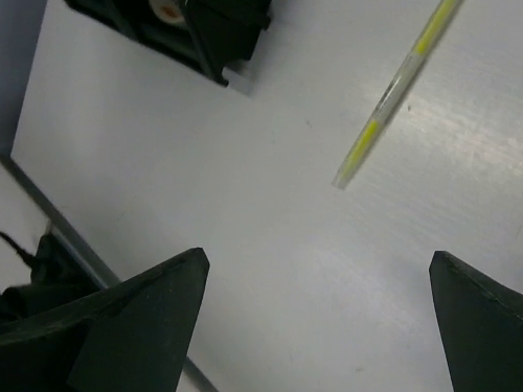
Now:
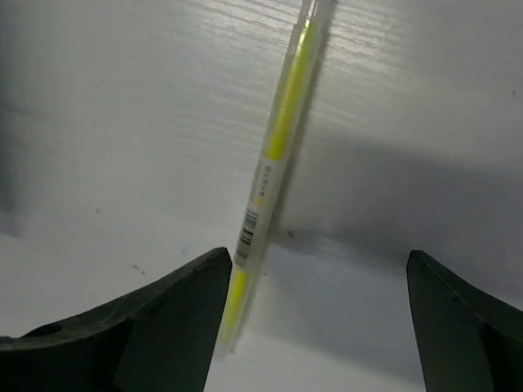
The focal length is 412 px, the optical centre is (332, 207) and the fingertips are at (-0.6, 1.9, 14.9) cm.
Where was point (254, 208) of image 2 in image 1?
[397, 78]
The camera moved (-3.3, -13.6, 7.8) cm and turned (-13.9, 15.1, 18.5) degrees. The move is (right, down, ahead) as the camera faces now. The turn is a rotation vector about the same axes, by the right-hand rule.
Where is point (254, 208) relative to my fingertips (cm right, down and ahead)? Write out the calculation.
Same point in image 1: (397, 78)
Lens distortion: small
Corrected for the turn = (397, 78) rotated by (13.9, -15.1, -18.5) degrees = (223, -41)
Disparity in y = -41 - 208 = -249 px
Pixels from centre = -41 - 207 = -248 px
Depth = (focal length * move down - pixels from centre * move ahead) / disparity = (412 * (-13.6) - (-248) * 7.8) / (-249) = (-5603.2 - (-1934.4)) / (-249) = -3668.8 / (-249) = 14.7 cm
Right of the camera = (x - centre x) * depth / focal length = (254 - 332) * 14.7 / 412 = -2.8 cm
Down from the camera = (y - centre y) * depth / focal length = (208 - 207) * 14.7 / 412 = 0.0 cm
From the fingertips = (right, down, depth) - fingertips = (-2.8, 0.0, 14.7) - (-0.6, 1.9, 14.9) = (-2.2, -1.9, -0.2) cm
Between the fingers? maybe
